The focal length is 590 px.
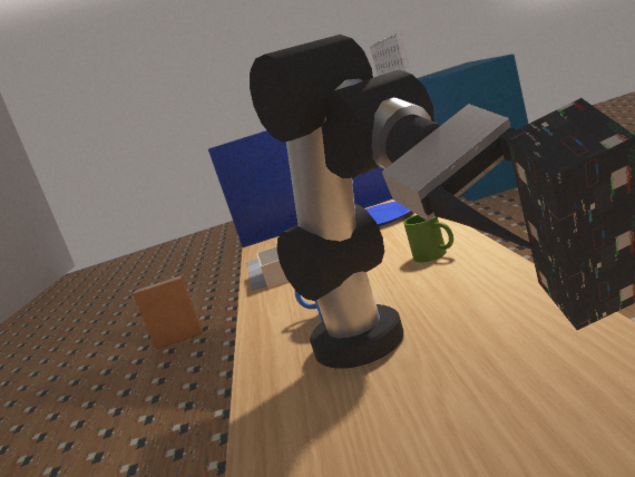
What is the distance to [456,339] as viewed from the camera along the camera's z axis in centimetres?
82.3

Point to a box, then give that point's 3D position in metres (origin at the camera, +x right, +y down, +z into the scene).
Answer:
[580,210], at (0.203, -0.022, 0.447)

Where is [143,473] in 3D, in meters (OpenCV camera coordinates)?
(-0.581, 0.782, 1.973)

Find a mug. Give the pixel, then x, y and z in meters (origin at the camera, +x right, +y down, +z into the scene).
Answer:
(427, 237), at (0.215, -0.001, 1.140)

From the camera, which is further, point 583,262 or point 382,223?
point 382,223

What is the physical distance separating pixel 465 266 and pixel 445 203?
52.7cm

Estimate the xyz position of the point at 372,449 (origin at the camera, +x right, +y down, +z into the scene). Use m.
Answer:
(0.061, 0.232, 0.645)

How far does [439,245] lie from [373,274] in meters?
0.143

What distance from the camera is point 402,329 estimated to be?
34.53 inches

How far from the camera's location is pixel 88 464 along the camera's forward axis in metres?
2.141

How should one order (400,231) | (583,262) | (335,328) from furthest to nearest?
(400,231) > (335,328) > (583,262)

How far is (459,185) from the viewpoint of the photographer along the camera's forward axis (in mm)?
602

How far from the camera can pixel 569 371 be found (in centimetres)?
66.9

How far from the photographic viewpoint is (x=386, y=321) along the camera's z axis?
0.865 meters

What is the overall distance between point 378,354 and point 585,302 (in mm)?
363

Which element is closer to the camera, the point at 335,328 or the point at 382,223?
the point at 335,328

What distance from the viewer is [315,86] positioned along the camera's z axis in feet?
2.236

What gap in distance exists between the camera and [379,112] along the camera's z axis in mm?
675

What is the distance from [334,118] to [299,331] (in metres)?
0.445
